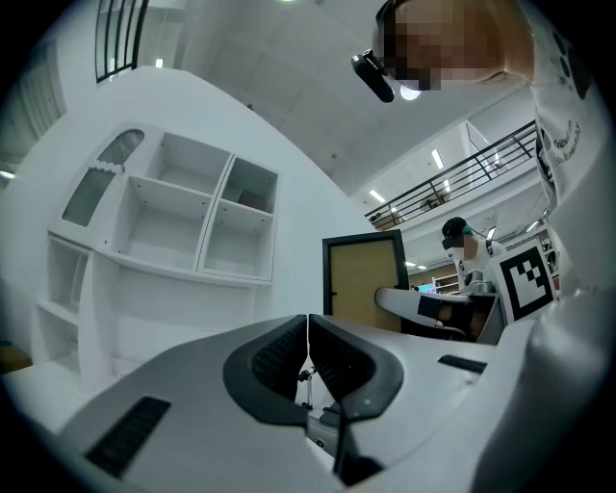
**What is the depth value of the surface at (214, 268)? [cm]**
69.7 centimeters from the camera.

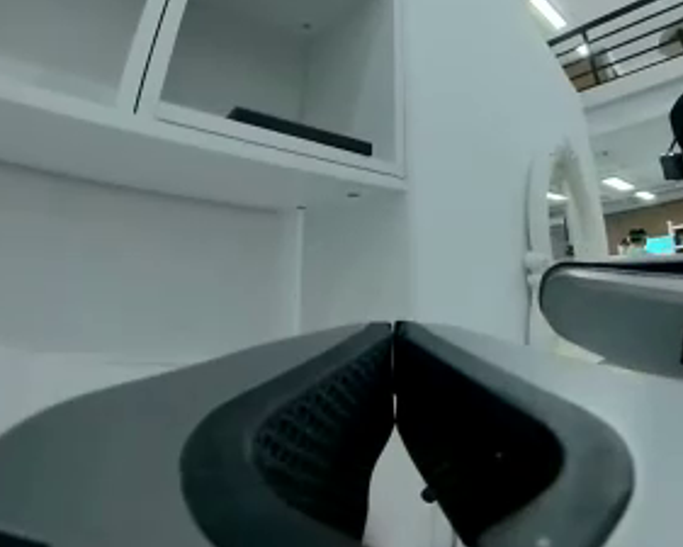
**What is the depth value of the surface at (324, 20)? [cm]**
50.8 centimeters from the camera.

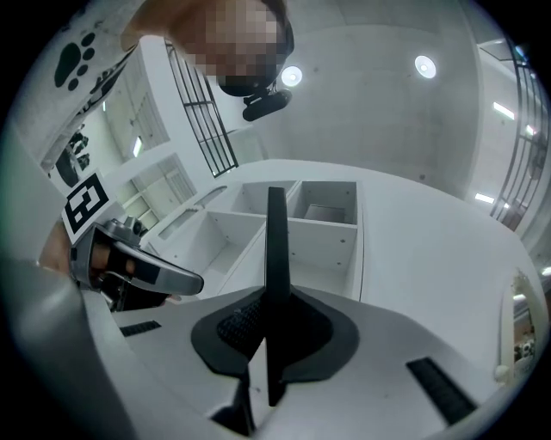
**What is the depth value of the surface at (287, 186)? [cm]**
74.8 centimeters from the camera.

